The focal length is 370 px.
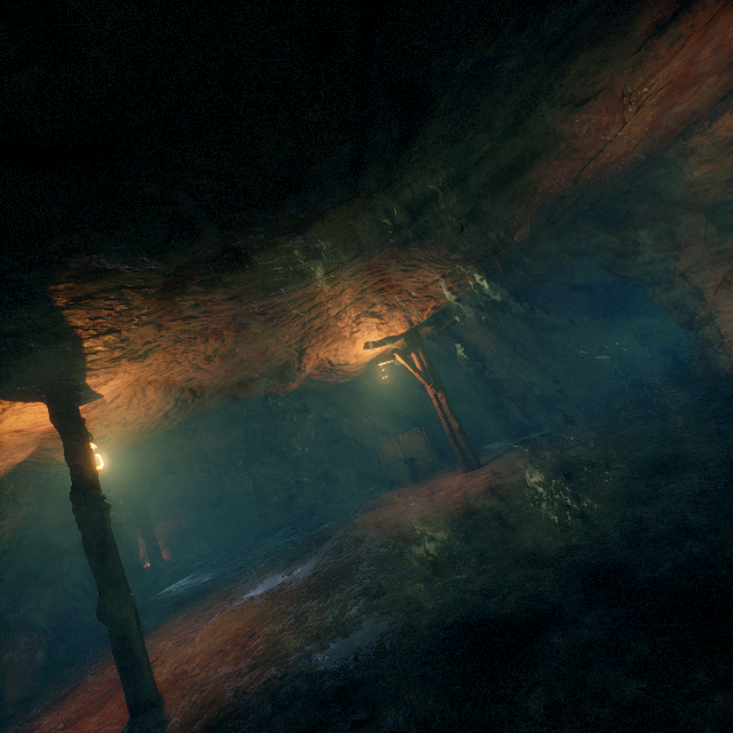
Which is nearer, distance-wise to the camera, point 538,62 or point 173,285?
point 538,62

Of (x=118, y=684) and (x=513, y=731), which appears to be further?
(x=118, y=684)

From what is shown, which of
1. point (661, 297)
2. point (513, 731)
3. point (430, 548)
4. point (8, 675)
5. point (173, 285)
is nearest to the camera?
point (513, 731)

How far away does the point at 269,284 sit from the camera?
574 centimetres

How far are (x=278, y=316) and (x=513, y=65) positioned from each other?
606 centimetres

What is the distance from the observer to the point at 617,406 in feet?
36.2

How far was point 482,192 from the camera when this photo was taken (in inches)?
233

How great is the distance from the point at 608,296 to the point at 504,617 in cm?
1714

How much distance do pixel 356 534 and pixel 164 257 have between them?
747 centimetres

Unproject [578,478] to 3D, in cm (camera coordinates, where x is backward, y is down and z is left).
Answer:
(-668, 204, -387)

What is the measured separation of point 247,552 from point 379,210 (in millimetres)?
13702

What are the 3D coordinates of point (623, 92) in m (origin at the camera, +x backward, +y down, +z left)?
(-4.84, -3.62, -3.40)

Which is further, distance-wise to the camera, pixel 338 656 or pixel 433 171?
pixel 433 171

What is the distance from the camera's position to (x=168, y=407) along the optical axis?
966 cm

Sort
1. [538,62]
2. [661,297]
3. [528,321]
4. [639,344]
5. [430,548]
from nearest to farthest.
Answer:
1. [538,62]
2. [430,548]
3. [661,297]
4. [528,321]
5. [639,344]

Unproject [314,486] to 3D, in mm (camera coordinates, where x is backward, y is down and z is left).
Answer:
(-17281, 5643, 2457)

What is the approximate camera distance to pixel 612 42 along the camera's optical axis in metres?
4.07

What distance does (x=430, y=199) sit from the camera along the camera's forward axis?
563 centimetres

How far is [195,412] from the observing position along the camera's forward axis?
10953 millimetres

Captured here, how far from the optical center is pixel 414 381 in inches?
730

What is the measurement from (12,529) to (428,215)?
12.1m

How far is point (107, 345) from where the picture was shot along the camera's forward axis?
5.37m

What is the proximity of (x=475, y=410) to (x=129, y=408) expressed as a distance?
43.7 feet
